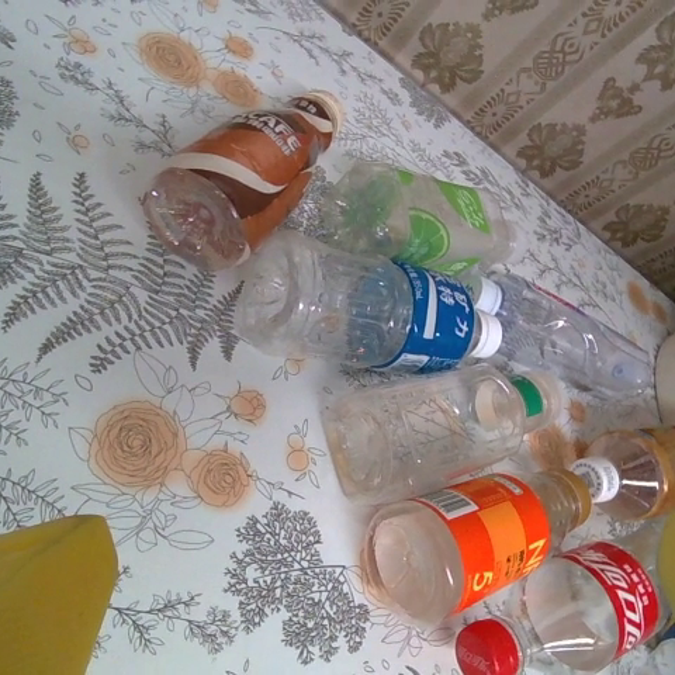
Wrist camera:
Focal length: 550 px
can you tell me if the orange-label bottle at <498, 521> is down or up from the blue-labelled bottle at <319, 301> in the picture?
down
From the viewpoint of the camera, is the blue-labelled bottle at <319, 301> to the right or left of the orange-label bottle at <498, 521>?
left
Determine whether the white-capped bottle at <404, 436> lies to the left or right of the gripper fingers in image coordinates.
right
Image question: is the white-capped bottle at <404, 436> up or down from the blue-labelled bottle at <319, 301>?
down
